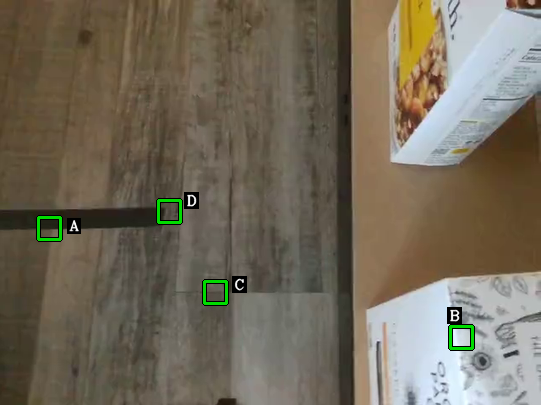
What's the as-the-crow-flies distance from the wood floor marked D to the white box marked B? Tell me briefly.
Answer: About 0.331m, straight-line.
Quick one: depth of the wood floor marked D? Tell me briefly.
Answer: Around 0.488m.
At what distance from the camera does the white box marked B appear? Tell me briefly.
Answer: The white box marked B sits about 0.216m away.
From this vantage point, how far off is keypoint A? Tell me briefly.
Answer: I'd say 0.481m.
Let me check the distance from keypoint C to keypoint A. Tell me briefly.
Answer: Roughly 0.167m in a straight line.
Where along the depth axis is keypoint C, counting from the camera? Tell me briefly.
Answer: Looks like 0.468m.
